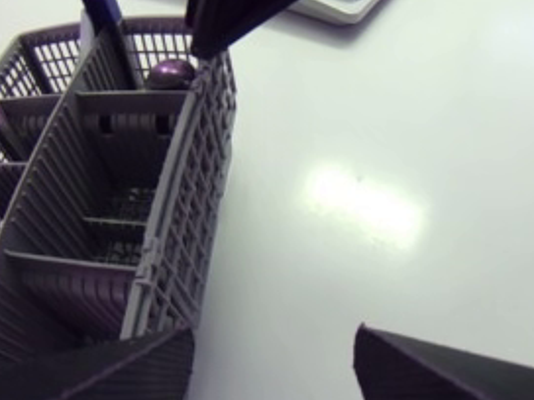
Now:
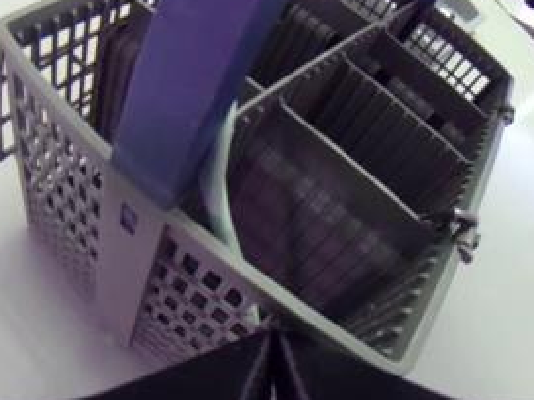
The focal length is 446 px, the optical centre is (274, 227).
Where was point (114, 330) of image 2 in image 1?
hidden
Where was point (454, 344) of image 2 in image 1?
hidden
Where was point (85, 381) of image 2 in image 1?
out of view
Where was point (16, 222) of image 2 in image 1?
out of view
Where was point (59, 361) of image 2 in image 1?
out of view
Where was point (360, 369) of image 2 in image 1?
on the gripper
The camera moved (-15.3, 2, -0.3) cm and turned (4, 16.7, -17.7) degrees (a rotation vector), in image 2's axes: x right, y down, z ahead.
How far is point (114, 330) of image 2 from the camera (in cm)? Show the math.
Match in image 1: hidden, so can't triangulate
Depth ≈ 17.9 cm
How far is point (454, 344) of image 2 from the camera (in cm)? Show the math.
Match in image 1: hidden, so can't triangulate
Depth ≈ 26.3 cm
